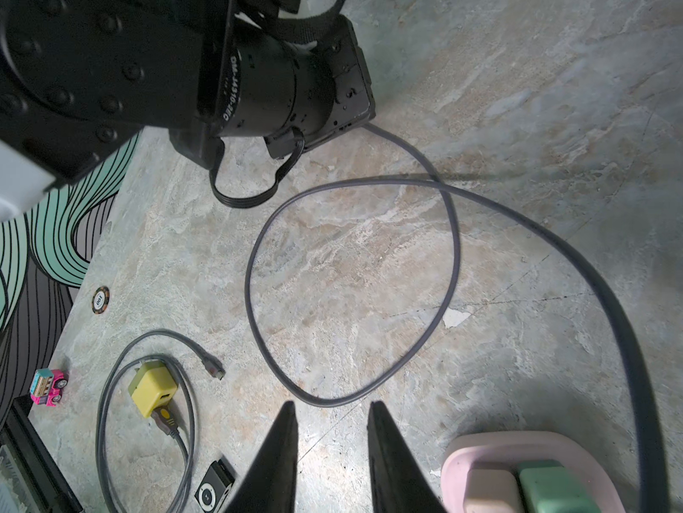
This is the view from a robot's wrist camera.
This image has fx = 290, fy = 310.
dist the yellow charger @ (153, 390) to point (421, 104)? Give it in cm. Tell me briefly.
That's roughly 41.7 centimetres.
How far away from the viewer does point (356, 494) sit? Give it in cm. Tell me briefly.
Somewhere near 24.5 centimetres.
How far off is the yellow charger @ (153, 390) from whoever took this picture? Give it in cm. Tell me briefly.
Roughly 32.2 centimetres from the viewpoint.
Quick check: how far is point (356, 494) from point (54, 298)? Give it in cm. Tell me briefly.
Looks like 57.6 centimetres.
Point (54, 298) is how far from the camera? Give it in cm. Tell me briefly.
It's 47.7 centimetres away.
